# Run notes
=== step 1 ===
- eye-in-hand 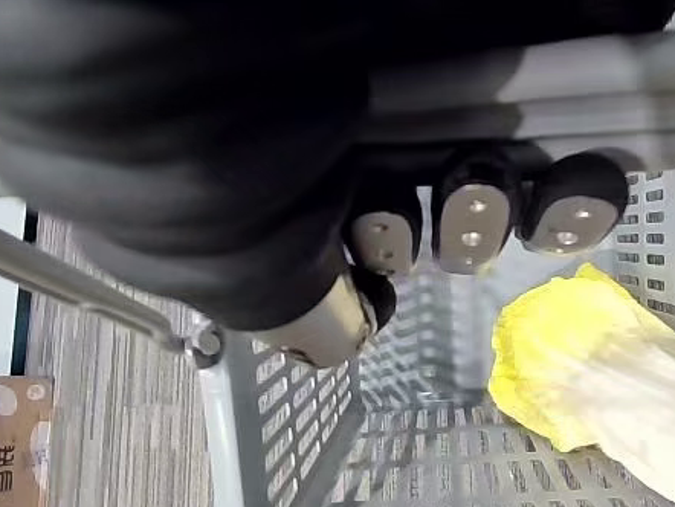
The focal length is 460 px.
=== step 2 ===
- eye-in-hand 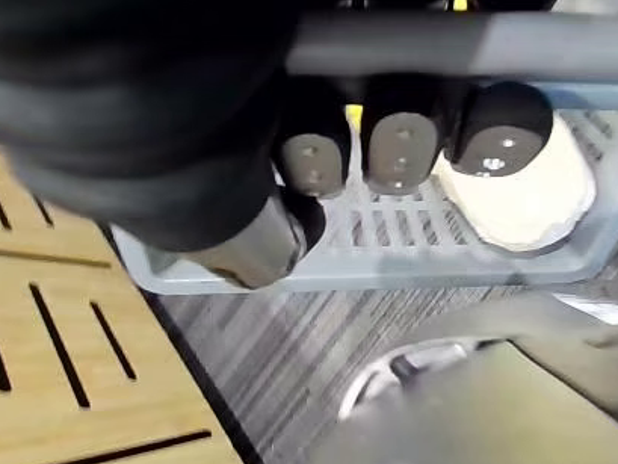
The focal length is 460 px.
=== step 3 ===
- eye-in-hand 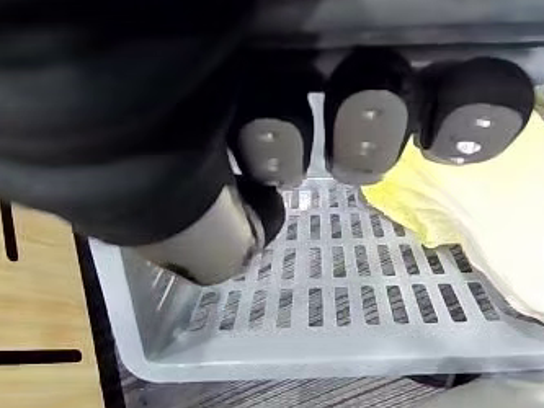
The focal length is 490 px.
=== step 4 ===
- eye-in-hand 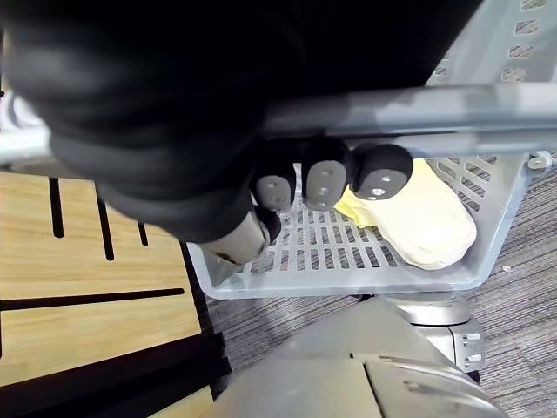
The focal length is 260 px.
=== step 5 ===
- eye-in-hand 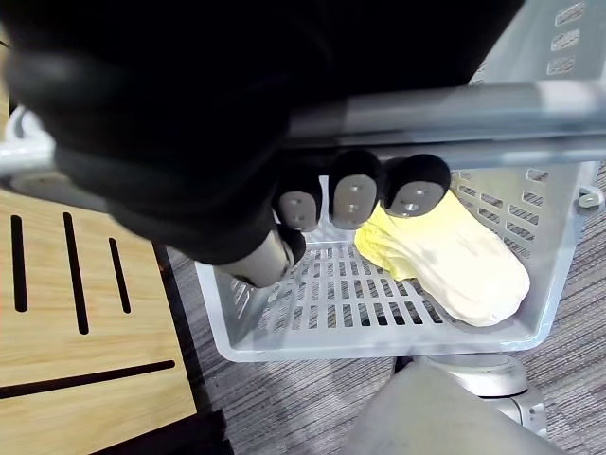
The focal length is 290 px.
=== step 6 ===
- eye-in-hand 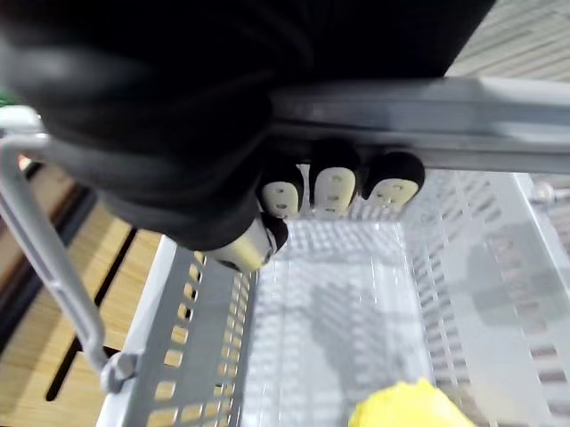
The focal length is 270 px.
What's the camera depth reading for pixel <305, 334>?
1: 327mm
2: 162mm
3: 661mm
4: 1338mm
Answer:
1
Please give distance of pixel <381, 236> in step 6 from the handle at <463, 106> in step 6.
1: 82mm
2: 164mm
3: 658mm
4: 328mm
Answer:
4
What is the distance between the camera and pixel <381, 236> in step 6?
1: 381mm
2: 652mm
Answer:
1
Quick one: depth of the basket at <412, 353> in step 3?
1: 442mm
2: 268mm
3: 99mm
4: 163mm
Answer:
2
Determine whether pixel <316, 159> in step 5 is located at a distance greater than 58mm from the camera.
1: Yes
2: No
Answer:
1
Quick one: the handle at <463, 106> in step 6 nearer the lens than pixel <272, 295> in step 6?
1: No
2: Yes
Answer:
2
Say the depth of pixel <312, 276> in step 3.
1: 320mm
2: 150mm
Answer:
1
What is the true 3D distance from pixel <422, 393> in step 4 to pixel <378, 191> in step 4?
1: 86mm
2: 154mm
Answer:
1
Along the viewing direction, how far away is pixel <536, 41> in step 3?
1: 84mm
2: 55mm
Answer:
1
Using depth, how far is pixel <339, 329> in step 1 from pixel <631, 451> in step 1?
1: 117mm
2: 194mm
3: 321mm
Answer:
2
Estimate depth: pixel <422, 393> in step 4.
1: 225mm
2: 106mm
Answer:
2
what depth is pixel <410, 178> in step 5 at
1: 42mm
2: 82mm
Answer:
2
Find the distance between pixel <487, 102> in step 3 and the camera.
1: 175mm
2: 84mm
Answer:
2
